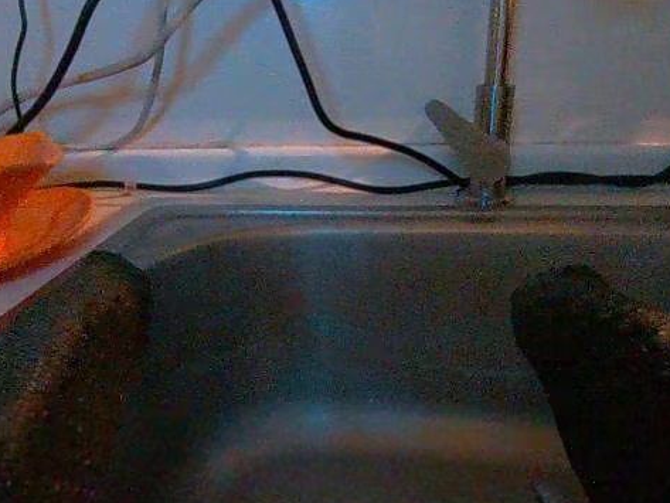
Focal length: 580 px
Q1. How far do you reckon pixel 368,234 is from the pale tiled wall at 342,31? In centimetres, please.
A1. 17.0 cm

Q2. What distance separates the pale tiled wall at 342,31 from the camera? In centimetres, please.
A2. 45.9 cm

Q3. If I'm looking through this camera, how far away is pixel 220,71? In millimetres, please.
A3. 479 mm

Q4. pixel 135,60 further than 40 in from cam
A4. no

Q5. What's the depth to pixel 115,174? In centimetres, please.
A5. 50.7 cm

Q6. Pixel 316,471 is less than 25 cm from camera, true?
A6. no

